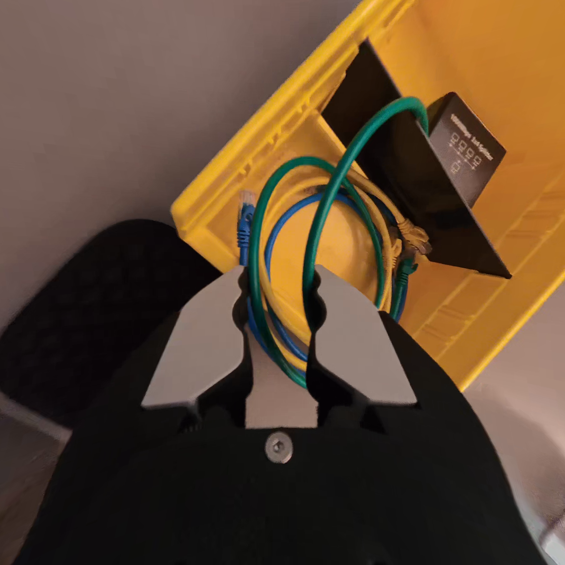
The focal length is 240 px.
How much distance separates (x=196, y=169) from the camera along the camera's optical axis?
19.3 centimetres

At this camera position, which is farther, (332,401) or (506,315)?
(506,315)

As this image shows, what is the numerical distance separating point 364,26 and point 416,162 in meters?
0.085

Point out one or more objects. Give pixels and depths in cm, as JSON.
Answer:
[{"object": "divider", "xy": [397, 159], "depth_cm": 17.6}, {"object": "bin", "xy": [275, 116], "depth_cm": 11.1}]

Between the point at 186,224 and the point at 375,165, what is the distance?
0.534 feet

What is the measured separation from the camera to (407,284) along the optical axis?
0.257m

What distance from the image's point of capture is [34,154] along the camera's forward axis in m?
0.167

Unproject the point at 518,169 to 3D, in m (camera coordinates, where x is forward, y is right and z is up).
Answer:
(0.248, 0.246, 0.118)

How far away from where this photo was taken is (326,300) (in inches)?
3.94

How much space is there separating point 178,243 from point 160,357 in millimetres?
130

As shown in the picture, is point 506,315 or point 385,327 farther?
point 506,315

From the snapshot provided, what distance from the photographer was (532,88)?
0.648 ft

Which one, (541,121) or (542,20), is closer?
(542,20)

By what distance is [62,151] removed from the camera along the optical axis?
0.560 feet

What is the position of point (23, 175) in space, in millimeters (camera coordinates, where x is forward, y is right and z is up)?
(168, -184, 76)

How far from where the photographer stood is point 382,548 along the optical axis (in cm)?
3.8

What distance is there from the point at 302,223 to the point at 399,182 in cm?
8.6

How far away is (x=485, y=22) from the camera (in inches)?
7.34
